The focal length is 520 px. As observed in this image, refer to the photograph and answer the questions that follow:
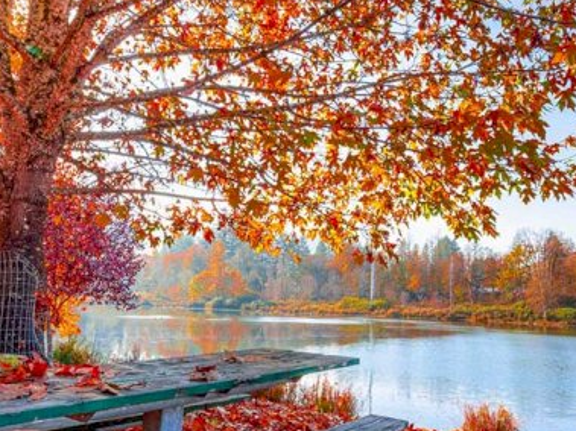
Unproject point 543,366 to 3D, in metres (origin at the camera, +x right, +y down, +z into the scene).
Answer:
(8.93, 5.31, 17.85)

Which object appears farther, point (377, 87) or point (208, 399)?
point (377, 87)

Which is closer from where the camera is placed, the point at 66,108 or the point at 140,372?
the point at 140,372

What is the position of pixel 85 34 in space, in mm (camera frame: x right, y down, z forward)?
(-1573, -1410, 4172)

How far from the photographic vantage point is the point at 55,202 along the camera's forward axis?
27.3ft

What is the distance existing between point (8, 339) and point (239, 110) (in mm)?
2634

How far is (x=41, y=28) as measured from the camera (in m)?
4.22

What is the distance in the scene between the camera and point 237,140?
5310 millimetres

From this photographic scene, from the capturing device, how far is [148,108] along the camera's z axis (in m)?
5.15

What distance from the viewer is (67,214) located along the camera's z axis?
9.33 meters

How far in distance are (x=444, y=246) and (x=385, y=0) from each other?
75.3m

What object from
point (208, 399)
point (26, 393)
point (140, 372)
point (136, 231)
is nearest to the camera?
point (26, 393)

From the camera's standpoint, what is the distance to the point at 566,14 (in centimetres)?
344

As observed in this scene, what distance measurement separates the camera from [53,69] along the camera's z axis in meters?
4.16

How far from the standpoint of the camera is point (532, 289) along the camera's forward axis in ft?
158

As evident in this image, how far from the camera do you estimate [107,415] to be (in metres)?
2.94

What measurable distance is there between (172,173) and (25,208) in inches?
70.2

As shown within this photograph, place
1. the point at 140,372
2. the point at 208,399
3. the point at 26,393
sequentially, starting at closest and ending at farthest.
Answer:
the point at 26,393 < the point at 140,372 < the point at 208,399

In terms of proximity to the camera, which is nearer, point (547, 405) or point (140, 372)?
point (140, 372)

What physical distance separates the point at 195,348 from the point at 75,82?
1683 cm

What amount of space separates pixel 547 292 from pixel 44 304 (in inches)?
1891

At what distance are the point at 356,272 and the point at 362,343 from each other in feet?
156

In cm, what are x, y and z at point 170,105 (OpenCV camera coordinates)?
(-140, -131, 635)
